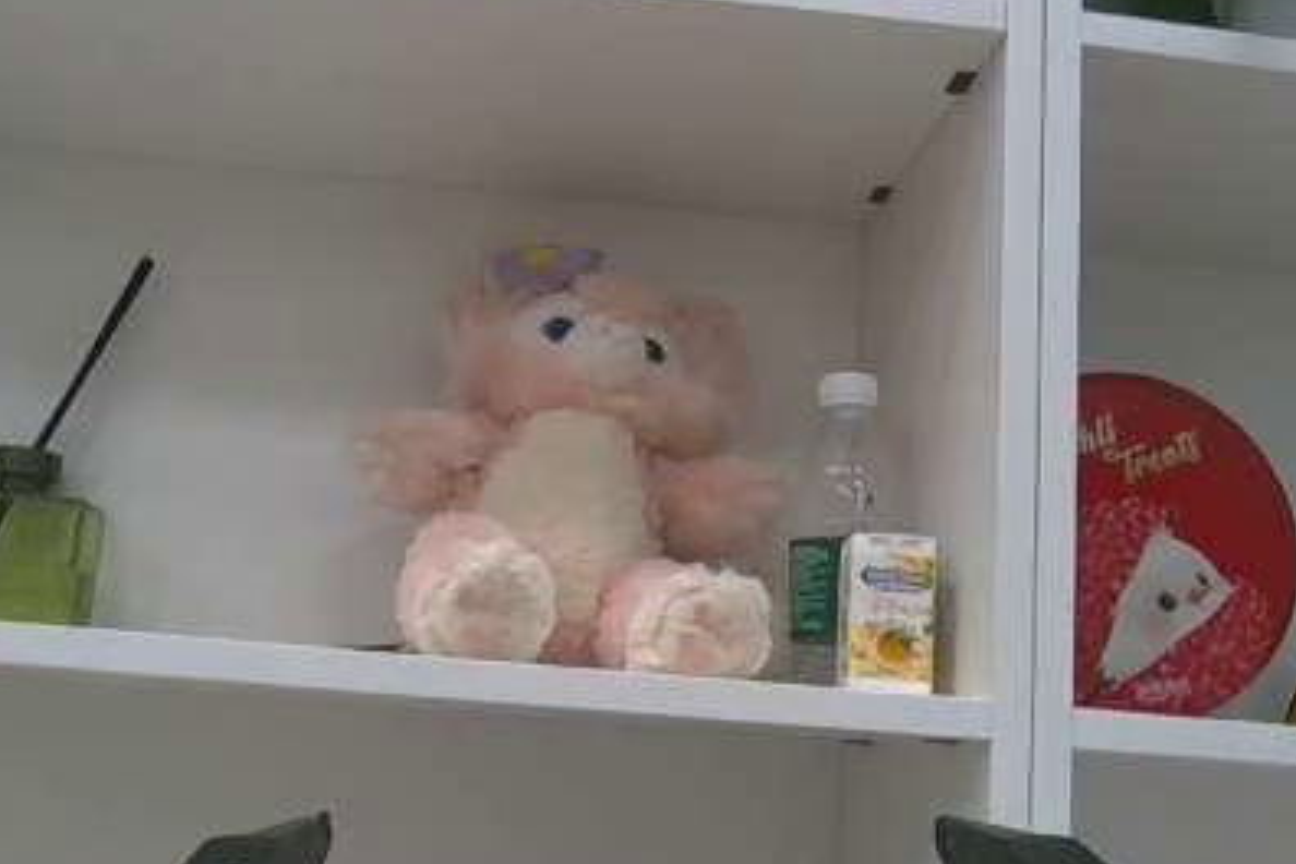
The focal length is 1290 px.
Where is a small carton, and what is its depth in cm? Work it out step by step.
Pixel: (891, 571)
Endpoints: (844, 611), (939, 614)
Size in the image = sqrt((939 - 844)^2 + (614 - 611)^2) = 95 px
True size: about 4.5 cm
Depth = focal length * true size / size in the image = 1290 * 4.5 / 95 = 61.1 cm
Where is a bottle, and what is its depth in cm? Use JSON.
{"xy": [11, 551], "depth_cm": 74.1}
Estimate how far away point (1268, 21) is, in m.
0.721
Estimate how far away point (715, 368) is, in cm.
77.4
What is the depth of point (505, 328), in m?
0.739
